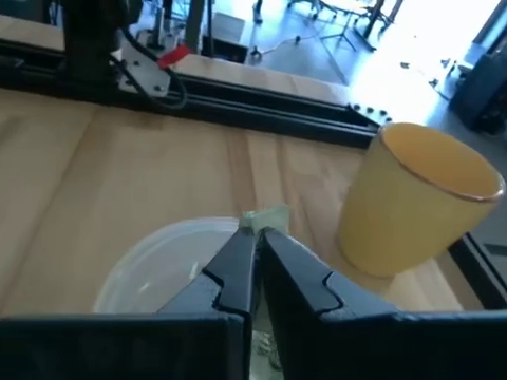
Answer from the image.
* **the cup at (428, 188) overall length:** 12.0 cm.
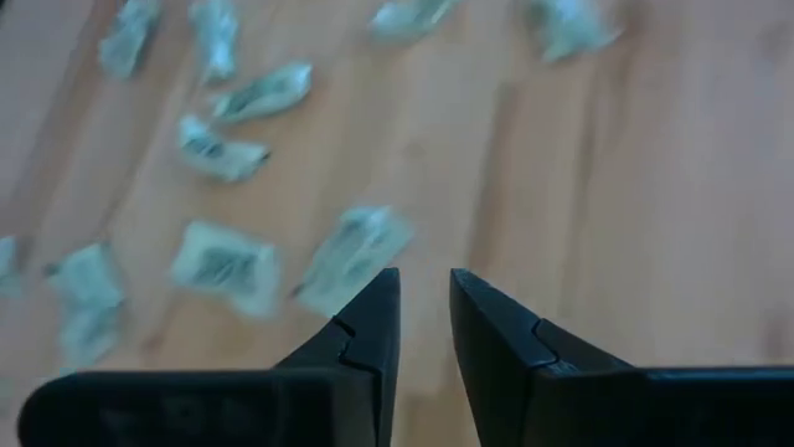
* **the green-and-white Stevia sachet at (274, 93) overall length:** 5.3 cm.
